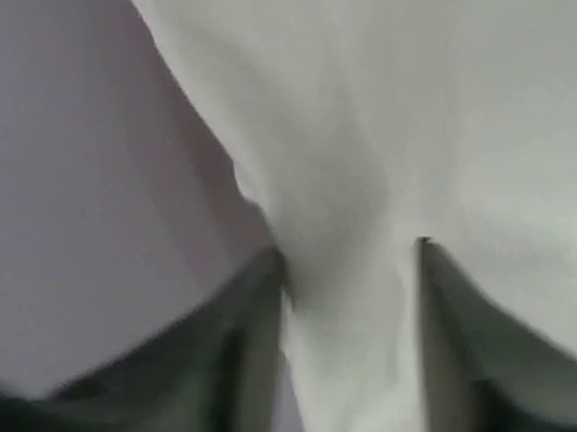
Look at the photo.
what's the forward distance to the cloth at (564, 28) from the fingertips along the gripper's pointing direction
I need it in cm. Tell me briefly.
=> Roughly 5.8 centimeters ahead of the tips.
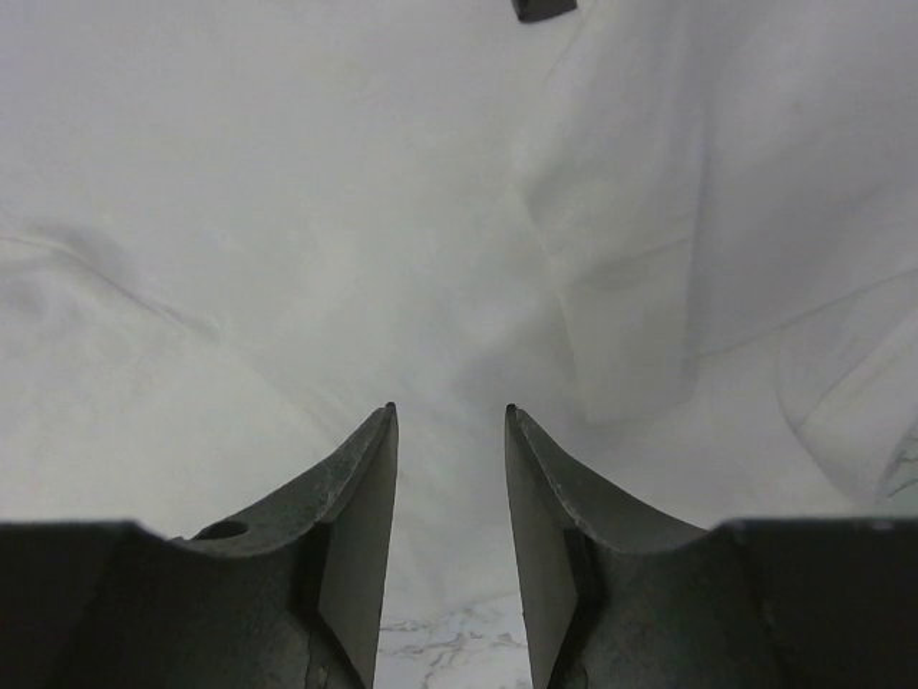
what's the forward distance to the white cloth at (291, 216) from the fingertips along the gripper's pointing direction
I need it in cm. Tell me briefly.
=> Roughly 6.3 centimeters ahead of the tips.
